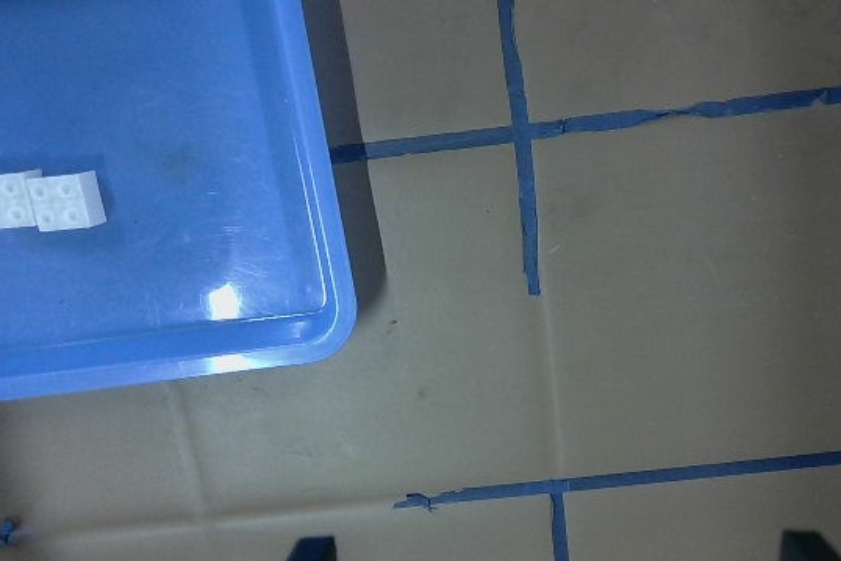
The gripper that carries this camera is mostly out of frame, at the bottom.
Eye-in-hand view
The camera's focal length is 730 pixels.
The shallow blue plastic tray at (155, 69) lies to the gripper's left.
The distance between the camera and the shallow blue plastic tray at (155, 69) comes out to 42.9 cm.
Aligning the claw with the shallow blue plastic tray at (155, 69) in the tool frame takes 21.6 cm left and 15.6 cm up.
